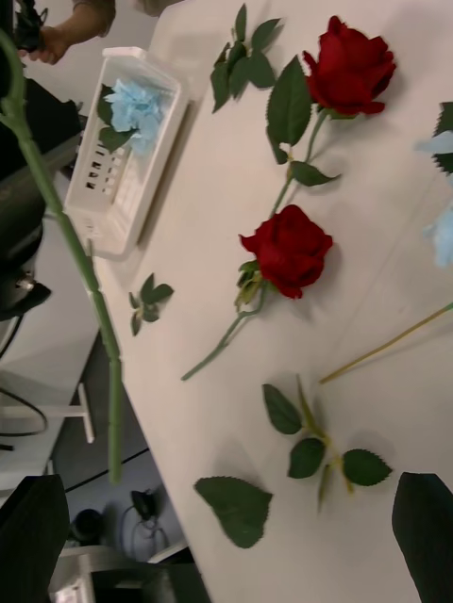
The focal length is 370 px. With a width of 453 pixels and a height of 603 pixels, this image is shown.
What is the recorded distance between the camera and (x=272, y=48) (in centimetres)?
50.4

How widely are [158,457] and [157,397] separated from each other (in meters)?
0.09

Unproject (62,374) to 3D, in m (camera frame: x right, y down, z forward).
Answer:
(-1.371, 0.620, 3.187)

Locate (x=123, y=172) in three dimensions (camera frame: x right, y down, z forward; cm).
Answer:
(-23.9, -31.6, 89.7)

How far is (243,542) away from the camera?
40.3cm

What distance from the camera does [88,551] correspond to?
21.44 inches

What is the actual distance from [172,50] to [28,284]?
0.76m

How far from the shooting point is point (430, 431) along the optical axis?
0.27m

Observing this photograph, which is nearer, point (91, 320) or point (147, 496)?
point (147, 496)

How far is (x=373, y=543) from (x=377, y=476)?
5.9 cm

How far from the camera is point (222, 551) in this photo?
1.423 ft

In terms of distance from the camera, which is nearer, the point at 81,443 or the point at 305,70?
the point at 305,70

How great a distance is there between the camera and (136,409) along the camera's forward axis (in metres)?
0.68

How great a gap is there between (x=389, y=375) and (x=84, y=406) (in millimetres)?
3251

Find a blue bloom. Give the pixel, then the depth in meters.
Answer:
[134,105], 0.724 meters

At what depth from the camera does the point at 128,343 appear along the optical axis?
0.74 m

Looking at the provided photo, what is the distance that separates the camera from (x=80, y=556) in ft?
1.75

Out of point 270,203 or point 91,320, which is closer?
point 270,203
